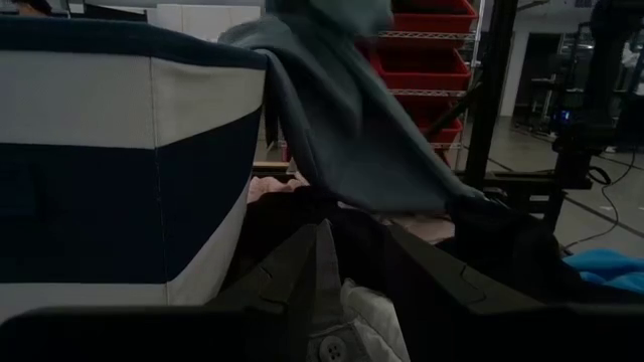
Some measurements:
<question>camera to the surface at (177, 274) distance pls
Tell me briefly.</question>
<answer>Looks like 154 millimeters.</answer>
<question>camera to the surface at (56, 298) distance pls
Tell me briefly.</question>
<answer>Looks like 145 millimeters.</answer>
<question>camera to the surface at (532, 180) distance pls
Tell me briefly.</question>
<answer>Looks like 785 millimeters.</answer>
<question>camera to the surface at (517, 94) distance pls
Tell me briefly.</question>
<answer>Looks like 4955 millimeters.</answer>
